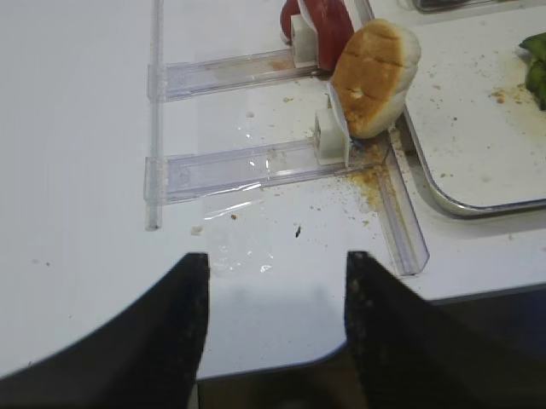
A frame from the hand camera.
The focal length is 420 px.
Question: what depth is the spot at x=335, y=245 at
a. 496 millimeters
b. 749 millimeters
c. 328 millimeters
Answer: c

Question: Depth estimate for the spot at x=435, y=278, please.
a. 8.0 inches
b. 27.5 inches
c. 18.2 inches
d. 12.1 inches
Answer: d

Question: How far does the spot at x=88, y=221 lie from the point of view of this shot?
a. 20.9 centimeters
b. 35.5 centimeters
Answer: b

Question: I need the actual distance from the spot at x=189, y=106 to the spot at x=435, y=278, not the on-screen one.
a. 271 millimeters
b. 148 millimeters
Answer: a

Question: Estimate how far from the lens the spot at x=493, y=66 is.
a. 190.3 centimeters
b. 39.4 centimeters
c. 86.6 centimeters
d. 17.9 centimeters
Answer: b

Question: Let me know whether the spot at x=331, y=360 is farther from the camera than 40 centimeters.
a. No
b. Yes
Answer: a

